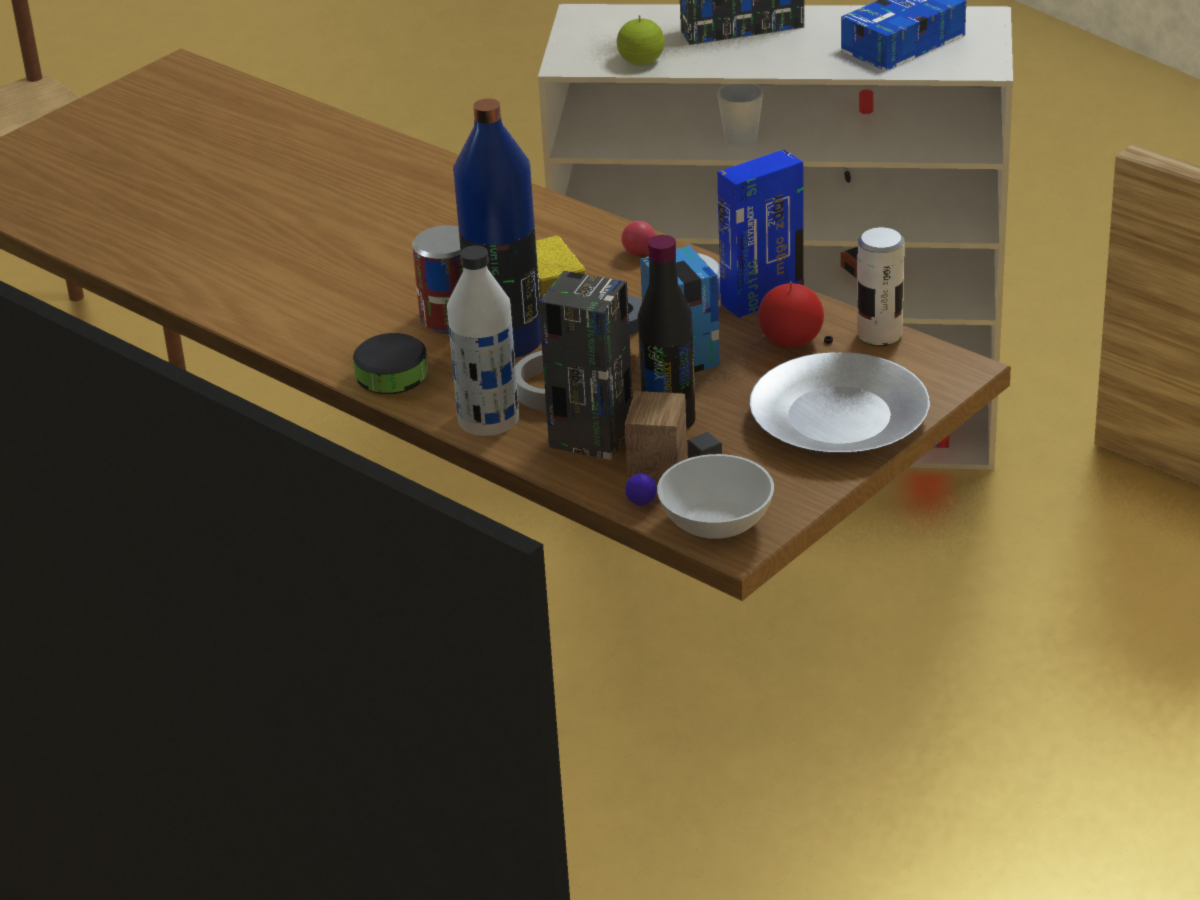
* **farther from camera (the ball seen at [640, 489] vs the spot at pixel [846, 289]):** spot at pixel [846, 289]
* **camera-to-cube seen at [703, 445] distance (m):** 2.8
* **distance camera to the can seen at [390, 363] (m):** 3.0
* **farthest of the spot at pixel [1039, 64] and the box seen at [586, 363]:** spot at pixel [1039, 64]
* **farther of the spot at pixel [494, 346] and the spot at pixel [553, 230]:** spot at pixel [553, 230]
* **distance from camera to the spot at pixel [831, 378] (m):** 3.0
* **d(the box seen at [586, 363], the spot at pixel [309, 859]) (m):** 0.6
